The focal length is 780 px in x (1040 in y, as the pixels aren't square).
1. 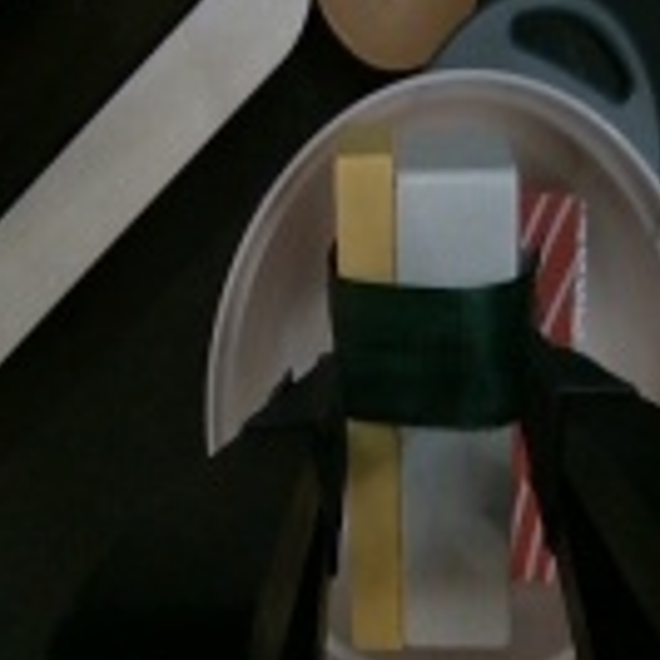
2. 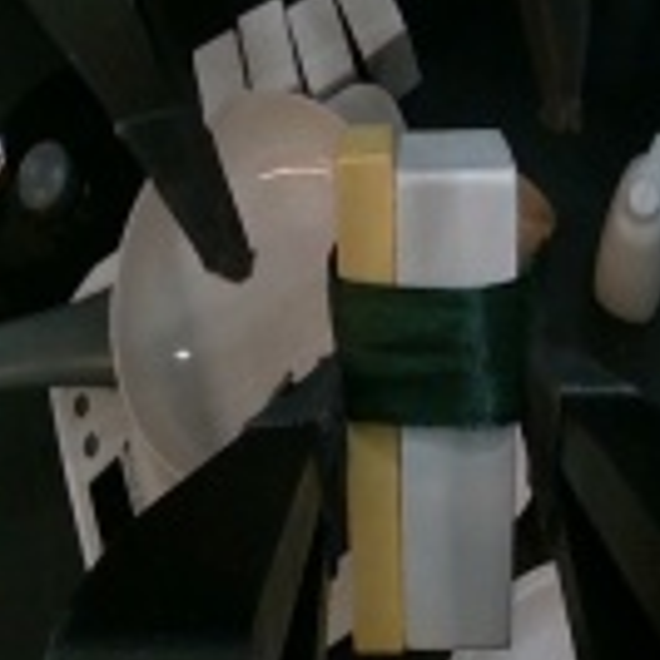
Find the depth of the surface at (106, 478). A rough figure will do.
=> 43 cm
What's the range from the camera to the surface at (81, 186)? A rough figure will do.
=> 50 cm
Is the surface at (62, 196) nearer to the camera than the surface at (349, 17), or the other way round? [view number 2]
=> the surface at (349, 17)
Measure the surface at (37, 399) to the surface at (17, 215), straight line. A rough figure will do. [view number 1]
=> 5 cm
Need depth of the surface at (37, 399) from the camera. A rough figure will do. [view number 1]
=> 28 cm
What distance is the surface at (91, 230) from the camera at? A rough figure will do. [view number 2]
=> 49 cm
